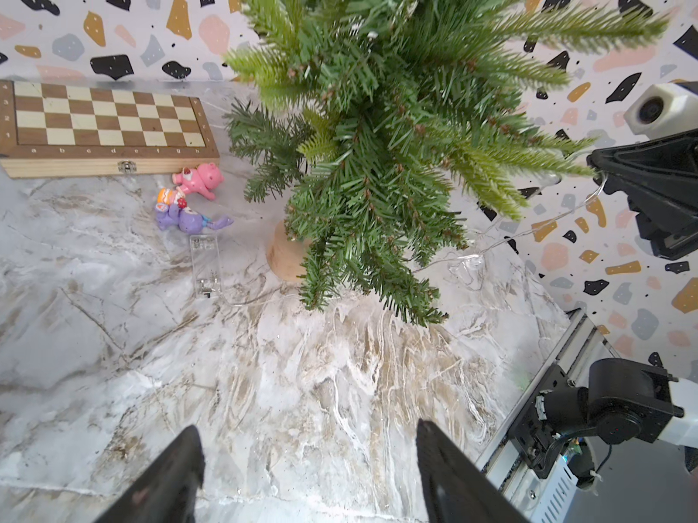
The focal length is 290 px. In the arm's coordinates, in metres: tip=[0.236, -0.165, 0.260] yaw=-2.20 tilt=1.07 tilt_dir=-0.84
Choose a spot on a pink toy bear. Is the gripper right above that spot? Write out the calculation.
Pink toy bear: at (196, 180)
Where the gripper would land: (221, 461)
Offset right in the image: about -0.087 m
Offset up in the image: about 0.310 m
Image right, in the arm's axes = (cos(yaw), sin(yaw)) = (cos(-2.20), sin(-2.20)) = (-0.589, -0.808)
Image up, in the arm's axes = (-sin(yaw), cos(yaw)) = (0.808, -0.589)
Move = offset right * image right + offset up * image up = -0.087 * (-0.589, -0.808) + 0.310 * (0.808, -0.589) = (0.302, -0.112) m
New position = tip + move = (0.236, -0.165) + (0.302, -0.112) = (0.538, -0.277) m
Length of the move = sqrt(0.302^2 + (-0.112)^2) = 0.322 m
Lined up (within 0.02 m)? 0.322 >= 0.02, so no
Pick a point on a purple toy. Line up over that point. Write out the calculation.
Purple toy: at (190, 222)
Where the gripper would land: (221, 461)
Offset right in the image: about -0.080 m
Offset up in the image: about 0.239 m
Image right, in the arm's axes = (cos(yaw), sin(yaw)) = (cos(-2.20), sin(-2.20)) = (-0.589, -0.808)
Image up, in the arm's axes = (-sin(yaw), cos(yaw)) = (0.808, -0.589)
Move = offset right * image right + offset up * image up = -0.080 * (-0.589, -0.808) + 0.239 * (0.808, -0.589) = (0.240, -0.076) m
New position = tip + move = (0.236, -0.165) + (0.240, -0.076) = (0.476, -0.241) m
Length of the move = sqrt(0.240^2 + (-0.076)^2) = 0.252 m
Lined up to begin with (within 0.02 m)? 0.252 >= 0.02, so no
